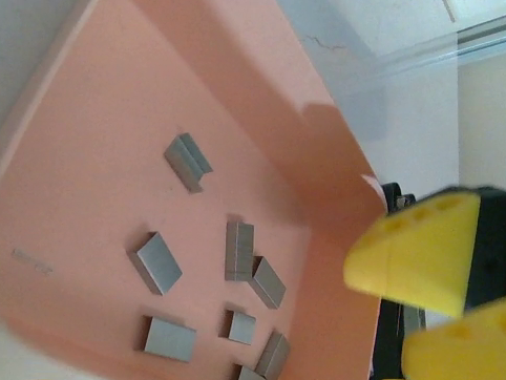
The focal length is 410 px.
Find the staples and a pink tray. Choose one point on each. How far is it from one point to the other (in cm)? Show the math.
Staples: at (157, 262), depth ≈ 14.9 cm
Pink tray: at (42, 186), depth ≈ 12.0 cm
Gap across the image ≈ 3.8 cm
Depth gap = 14.9 - 12.0 = 2.9 cm
Straight-line distance = √(gap across the image² + depth gap²) = √(3.8² + 2.9²) = 4.8 cm
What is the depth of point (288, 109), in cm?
18.3
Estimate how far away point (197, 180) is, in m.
0.166
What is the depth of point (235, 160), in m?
0.191
